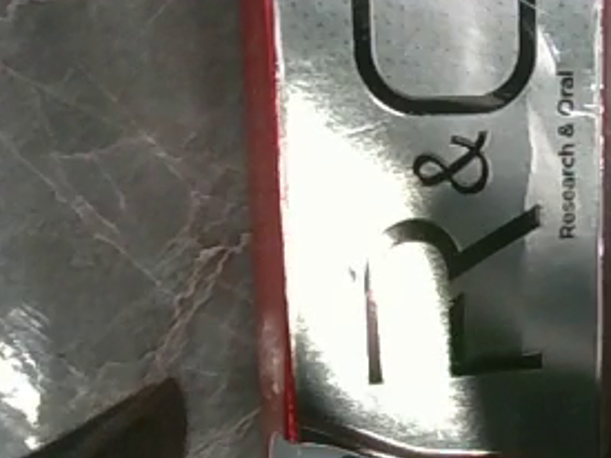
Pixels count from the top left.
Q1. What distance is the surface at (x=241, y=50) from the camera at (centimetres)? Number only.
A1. 15.2

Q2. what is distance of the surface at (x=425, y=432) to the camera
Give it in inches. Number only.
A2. 4.8

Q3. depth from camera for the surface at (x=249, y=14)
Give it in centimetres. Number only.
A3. 13.5

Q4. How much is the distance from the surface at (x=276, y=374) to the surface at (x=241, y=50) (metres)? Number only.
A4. 0.058

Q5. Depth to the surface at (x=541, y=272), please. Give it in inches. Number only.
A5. 4.8

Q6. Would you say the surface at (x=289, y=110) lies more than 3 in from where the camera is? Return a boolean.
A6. true

